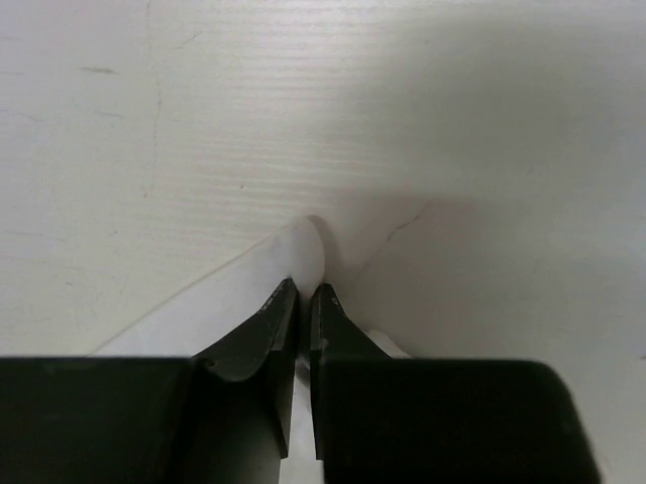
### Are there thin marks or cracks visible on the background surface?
Yes, several thin marks are visible.

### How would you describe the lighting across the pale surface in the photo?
The lighting is uneven, with soft shadows darkening the right side of the surface.

### Say whether the spot at (x=79, y=362) sits closer to the lens than the spot at (x=444, y=149) does. Answer yes or no.
Yes

### How far off is the spot located at (x=305, y=247) from whoever took this picture in inches?
Roughly 5.4 inches

### Estimate the distance that separates the spot located at (x=305, y=247) and the spot at (x=391, y=231). [inches]
Roughly 1.2 inches

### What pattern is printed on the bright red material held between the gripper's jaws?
The material is white, not red, and has no visible print.

### Of the spot at (x=545, y=352) and the spot at (x=438, y=144), which is a longer way from the camera?
The spot at (x=545, y=352)

